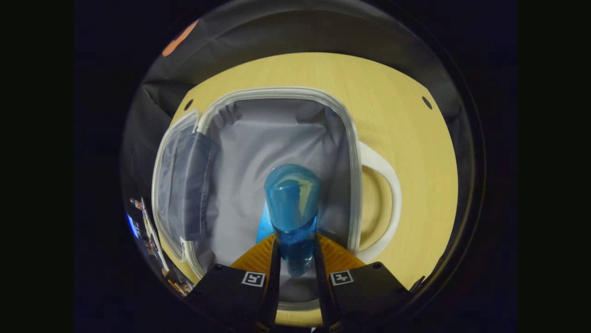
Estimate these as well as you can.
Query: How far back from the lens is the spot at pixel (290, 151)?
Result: 224 millimeters
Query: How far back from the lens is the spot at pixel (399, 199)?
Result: 151 millimeters
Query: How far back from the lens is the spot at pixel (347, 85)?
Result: 282 millimeters
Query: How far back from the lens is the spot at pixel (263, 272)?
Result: 70 millimeters
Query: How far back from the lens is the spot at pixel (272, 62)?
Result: 364 millimeters
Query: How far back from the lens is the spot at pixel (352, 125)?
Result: 143 millimeters
